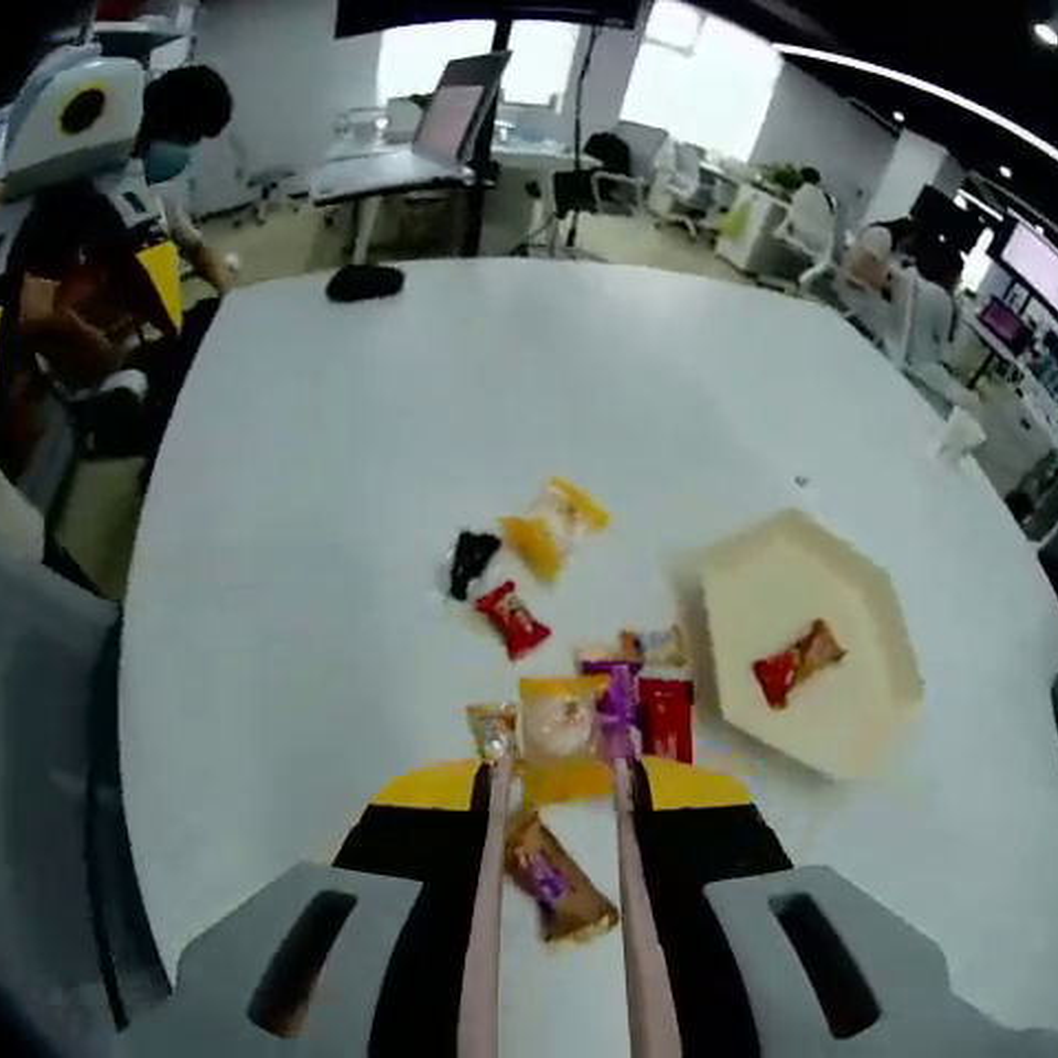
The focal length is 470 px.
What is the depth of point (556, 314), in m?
0.517
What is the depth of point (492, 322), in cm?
47.8
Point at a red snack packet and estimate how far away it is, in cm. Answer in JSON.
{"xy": [523, 633], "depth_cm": 27.0}
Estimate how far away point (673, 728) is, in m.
0.249
